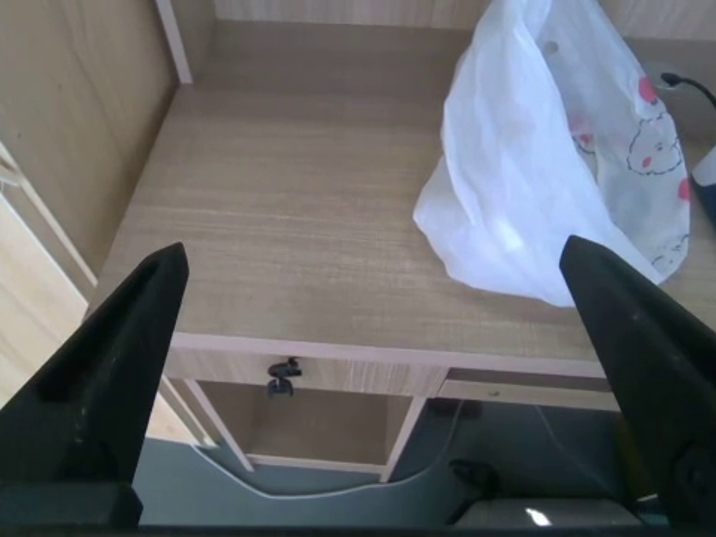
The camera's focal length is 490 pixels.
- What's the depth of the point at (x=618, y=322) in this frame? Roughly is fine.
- about 0.11 meters
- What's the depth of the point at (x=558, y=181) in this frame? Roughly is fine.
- about 0.36 meters
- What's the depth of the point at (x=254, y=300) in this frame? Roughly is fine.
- about 0.40 meters
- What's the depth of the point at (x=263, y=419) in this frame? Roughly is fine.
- about 0.90 meters
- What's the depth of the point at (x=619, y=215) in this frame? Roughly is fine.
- about 0.46 meters
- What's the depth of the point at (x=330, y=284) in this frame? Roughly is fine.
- about 0.41 meters
